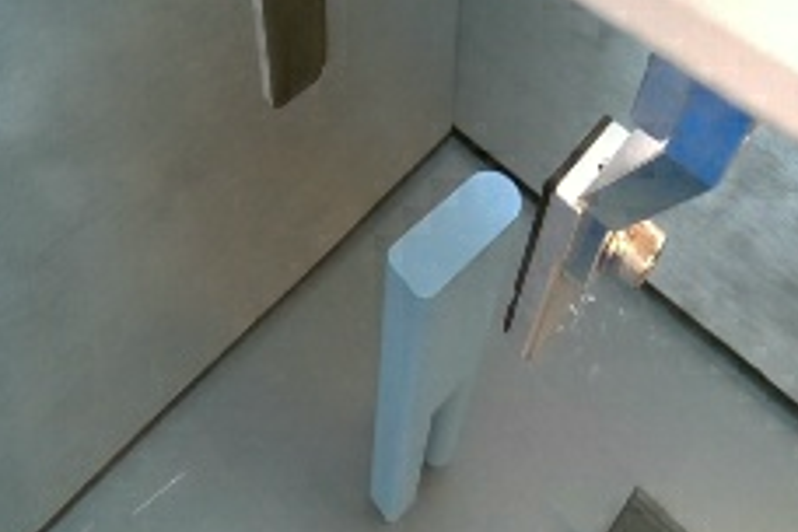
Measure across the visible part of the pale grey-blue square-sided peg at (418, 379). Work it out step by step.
Physical span ≈ 14.4 cm
Endpoints: (383, 511), (474, 177)
Span in the image = sqrt((474 - 383)^2 + (511 - 177)^2) = 346 px
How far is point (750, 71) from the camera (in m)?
0.063
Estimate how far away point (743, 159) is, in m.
0.332
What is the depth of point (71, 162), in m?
0.278
